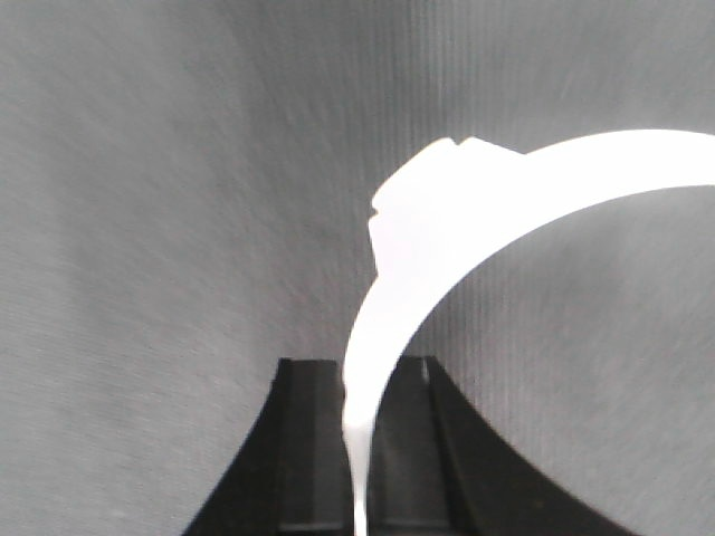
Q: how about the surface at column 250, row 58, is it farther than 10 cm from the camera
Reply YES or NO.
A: YES
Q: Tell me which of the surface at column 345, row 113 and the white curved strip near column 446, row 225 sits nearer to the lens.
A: The white curved strip near column 446, row 225.
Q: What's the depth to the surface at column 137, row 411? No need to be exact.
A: I'd estimate 19 cm.
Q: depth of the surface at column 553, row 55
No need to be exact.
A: Estimated at 17 cm.
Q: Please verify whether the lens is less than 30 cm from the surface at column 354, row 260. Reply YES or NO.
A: YES
